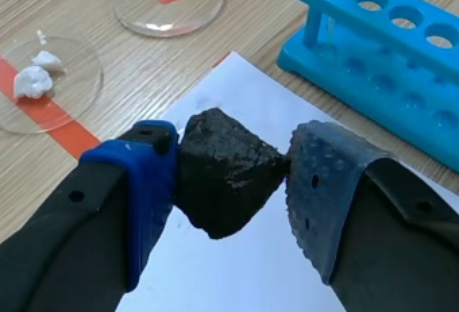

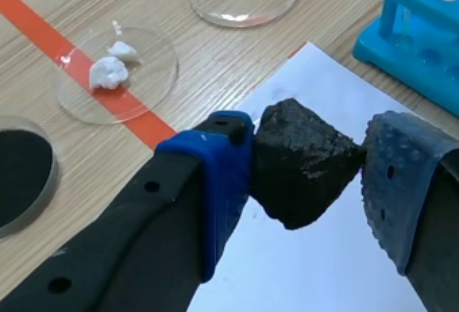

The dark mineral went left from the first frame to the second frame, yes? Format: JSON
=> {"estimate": "no"}
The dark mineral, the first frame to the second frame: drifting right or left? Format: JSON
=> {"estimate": "right"}
